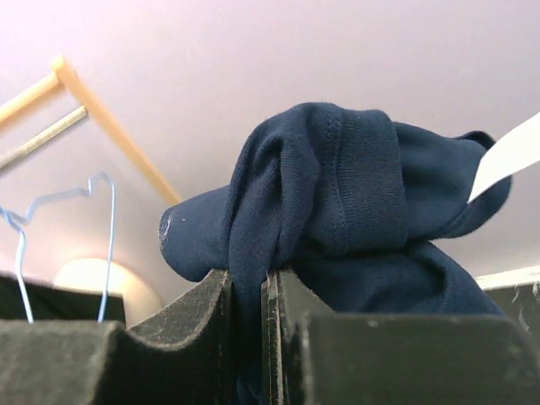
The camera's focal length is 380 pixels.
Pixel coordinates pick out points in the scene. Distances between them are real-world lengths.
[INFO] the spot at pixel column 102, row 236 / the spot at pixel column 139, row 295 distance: 15.1 cm.
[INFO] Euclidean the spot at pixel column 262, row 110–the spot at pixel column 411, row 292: 40.8 cm.
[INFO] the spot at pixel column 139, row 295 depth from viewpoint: 81.2 cm.
